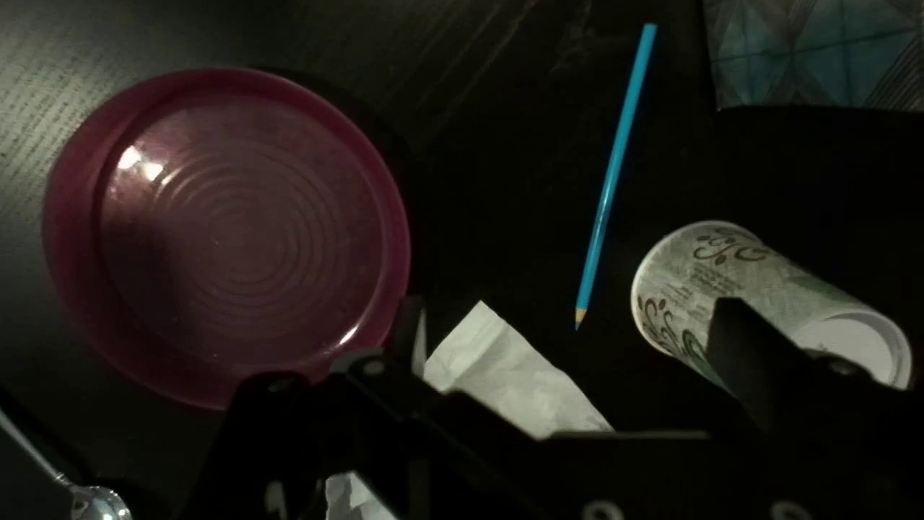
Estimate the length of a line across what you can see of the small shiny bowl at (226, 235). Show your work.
Actual span ≈ 18.8 cm
Opposite edges: (54, 284), (393, 180)
Span in the image = √((393 − 54)² + (284 − 180)²) = 355 px
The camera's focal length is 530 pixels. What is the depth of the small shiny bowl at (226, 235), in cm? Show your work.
Distance = focal length × actual span ÷ span in the image = 530 × 18.8 ÷ 355 = 28.1 cm
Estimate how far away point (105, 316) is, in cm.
29.4
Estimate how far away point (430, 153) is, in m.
0.29
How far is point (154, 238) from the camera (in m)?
0.29
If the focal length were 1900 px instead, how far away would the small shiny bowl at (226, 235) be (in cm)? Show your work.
Distance = focal length × actual span ÷ span in the image = 1900 × 18.8 ÷ 355 = 100.6 cm
